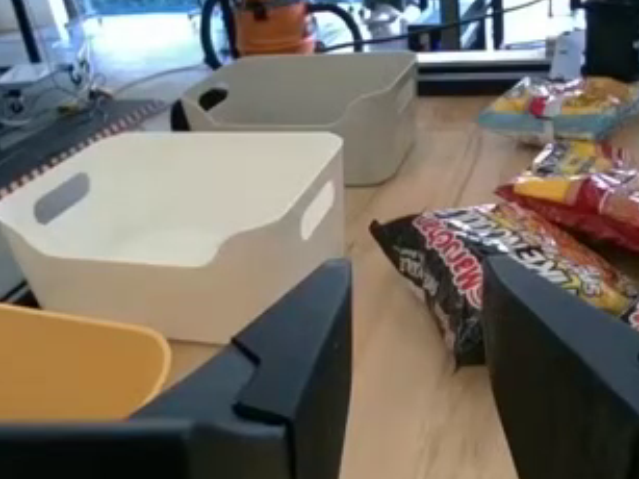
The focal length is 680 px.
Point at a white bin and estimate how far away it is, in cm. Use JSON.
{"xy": [175, 225], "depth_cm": 52.9}
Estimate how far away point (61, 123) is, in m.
3.39
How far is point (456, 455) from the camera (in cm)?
30.3
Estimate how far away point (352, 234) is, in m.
0.51
